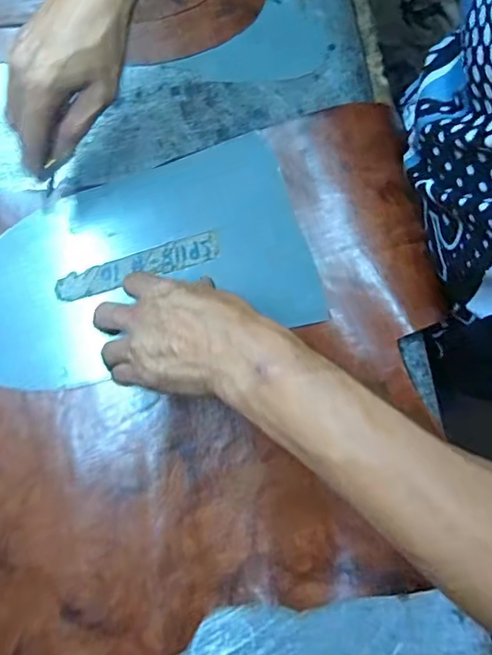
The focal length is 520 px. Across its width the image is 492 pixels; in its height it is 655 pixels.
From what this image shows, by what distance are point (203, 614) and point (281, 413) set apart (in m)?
0.205

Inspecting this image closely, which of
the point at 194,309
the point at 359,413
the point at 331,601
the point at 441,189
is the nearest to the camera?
the point at 359,413

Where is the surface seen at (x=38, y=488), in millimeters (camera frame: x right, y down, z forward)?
(-162, 116, 417)

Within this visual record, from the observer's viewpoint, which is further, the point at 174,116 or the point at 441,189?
the point at 174,116

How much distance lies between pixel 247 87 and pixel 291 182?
0.108m

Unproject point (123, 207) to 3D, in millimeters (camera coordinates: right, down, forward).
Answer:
(-112, -112, 443)

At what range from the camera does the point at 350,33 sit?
47.9 centimetres

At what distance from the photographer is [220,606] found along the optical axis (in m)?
0.429

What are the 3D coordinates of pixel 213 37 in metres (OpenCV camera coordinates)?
(-0.032, -0.291, 0.464)

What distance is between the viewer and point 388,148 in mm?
445

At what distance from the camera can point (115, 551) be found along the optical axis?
419 millimetres

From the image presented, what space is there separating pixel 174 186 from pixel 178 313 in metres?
0.159

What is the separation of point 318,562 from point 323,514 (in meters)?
0.032

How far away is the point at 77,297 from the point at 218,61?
26.5cm

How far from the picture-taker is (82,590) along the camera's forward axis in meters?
0.413

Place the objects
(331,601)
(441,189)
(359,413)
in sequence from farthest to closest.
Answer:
1. (331,601)
2. (441,189)
3. (359,413)

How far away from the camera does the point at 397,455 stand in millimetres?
278

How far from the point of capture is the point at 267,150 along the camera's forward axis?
17.89 inches

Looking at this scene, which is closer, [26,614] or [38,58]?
[38,58]

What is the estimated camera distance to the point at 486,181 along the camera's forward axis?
346 mm

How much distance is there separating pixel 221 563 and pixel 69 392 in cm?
16.8

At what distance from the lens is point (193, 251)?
44.8 centimetres

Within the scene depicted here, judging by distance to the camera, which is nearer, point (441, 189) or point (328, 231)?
point (441, 189)
